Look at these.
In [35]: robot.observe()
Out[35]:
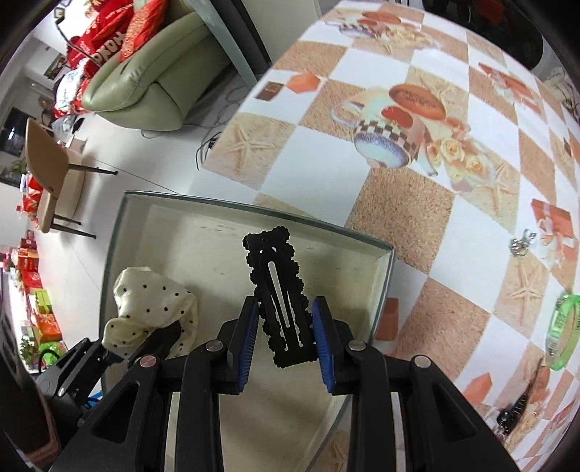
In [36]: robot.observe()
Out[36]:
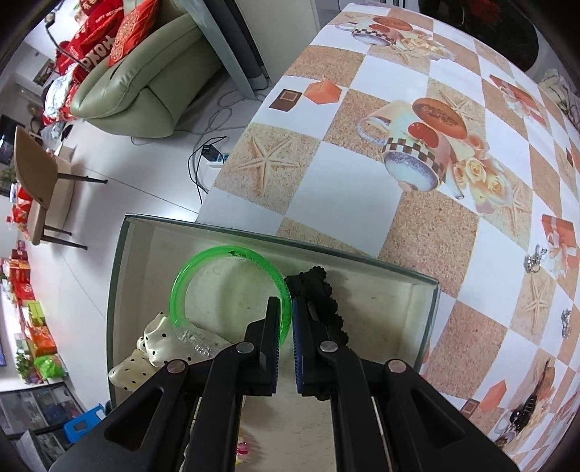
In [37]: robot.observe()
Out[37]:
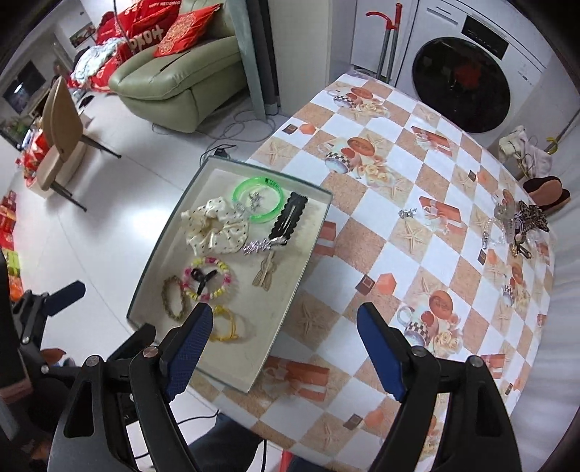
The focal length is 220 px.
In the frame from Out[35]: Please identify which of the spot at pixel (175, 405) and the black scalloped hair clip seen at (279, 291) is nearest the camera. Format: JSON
{"estimate": "black scalloped hair clip seen at (279, 291)"}

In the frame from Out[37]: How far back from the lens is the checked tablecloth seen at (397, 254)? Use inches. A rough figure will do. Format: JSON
{"estimate_in": 12}

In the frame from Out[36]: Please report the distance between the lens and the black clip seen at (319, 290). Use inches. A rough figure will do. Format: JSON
{"estimate_in": 5}

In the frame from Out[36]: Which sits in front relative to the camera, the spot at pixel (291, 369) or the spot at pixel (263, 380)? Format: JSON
{"estimate": "spot at pixel (263, 380)"}

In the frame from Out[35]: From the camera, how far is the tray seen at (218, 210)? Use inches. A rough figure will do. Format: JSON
{"estimate_in": 6}

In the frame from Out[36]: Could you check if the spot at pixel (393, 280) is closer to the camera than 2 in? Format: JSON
{"estimate": false}

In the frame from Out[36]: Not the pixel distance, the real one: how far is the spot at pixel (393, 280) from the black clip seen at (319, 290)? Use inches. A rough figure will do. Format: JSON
{"estimate_in": 2}

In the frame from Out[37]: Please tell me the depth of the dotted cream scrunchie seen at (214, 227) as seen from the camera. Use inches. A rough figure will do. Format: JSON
{"estimate_in": 12}

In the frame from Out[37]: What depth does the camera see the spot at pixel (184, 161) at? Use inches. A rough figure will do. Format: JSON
{"estimate_in": 42}

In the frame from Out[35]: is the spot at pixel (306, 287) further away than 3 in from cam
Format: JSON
{"estimate": true}

